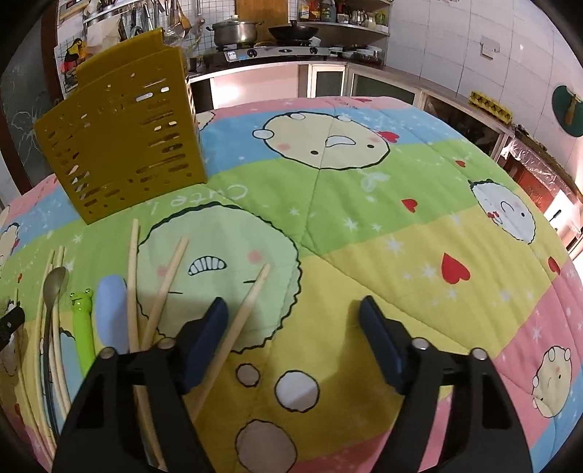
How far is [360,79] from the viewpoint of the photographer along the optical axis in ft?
3.679

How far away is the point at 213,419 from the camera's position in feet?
0.261

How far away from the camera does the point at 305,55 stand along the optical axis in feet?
3.297

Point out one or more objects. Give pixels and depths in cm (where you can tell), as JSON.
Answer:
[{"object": "green frog-topped utensil", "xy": [83, 320]}, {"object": "light blue spoon", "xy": [110, 312], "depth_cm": 10.5}, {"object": "mustard slotted utensil holder", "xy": [120, 145], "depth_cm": 13.6}, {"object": "cartoon-printed quilt", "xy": [383, 226], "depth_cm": 15.3}, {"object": "metal spoon", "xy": [52, 287]}]

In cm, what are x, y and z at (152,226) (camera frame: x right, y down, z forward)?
(-11.3, -1.0, 15.6)

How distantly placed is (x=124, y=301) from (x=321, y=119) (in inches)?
11.54

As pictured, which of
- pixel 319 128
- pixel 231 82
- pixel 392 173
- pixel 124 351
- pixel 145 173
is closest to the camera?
pixel 124 351

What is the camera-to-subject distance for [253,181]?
18.8 cm

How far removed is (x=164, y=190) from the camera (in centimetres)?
18.6

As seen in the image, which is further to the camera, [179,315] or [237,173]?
[237,173]

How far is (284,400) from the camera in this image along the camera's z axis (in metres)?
0.089

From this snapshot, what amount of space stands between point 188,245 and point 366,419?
0.498ft

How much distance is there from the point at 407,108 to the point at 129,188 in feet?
1.445

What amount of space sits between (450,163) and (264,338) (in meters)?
0.270

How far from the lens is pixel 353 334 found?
0.360 ft

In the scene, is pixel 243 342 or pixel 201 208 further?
pixel 201 208

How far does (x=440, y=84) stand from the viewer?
1.109m

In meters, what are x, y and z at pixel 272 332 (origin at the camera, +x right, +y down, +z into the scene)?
(-0.011, 0.050, 0.112)
